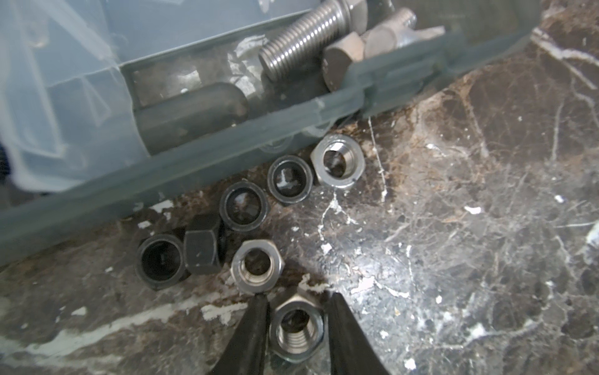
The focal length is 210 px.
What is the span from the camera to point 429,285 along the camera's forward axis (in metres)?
0.109

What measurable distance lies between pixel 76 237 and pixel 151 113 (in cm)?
6.0

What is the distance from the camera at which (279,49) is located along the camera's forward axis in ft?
0.303

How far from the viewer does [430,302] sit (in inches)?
4.28

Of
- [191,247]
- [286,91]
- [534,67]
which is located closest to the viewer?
[191,247]

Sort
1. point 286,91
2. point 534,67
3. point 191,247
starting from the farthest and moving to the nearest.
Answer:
point 534,67 → point 286,91 → point 191,247

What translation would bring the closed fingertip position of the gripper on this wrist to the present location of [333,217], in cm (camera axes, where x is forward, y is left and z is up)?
(1.2, -1.9, 3.7)

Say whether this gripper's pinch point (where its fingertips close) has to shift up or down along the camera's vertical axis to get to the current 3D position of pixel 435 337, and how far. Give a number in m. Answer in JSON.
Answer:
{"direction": "down", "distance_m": 0.021}

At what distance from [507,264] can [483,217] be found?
0.090 ft

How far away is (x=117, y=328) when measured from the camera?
0.091 m

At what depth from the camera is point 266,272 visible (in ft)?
0.314

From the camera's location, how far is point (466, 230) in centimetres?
11.4

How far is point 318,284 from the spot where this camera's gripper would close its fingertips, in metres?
0.015

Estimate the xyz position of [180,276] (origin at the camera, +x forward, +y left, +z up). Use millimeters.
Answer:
(84, 47, -33)

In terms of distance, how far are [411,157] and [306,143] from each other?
0.060 meters

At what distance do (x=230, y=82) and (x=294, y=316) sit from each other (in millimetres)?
110

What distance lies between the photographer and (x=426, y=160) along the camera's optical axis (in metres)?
0.115

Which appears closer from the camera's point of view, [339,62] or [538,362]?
[339,62]

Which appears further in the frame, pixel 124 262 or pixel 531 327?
pixel 531 327

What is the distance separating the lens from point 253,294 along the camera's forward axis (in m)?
0.092

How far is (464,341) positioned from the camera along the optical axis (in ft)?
0.359

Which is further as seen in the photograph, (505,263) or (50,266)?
(505,263)

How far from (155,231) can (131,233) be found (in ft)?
0.033

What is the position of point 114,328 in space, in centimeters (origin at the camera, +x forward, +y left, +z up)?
(9.1, 7.9, -5.7)

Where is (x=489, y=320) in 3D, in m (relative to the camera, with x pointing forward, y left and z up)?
(0.112, -0.103, -0.066)

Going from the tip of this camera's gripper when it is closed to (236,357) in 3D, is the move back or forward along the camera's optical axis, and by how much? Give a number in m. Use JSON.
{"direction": "back", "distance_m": 0.032}
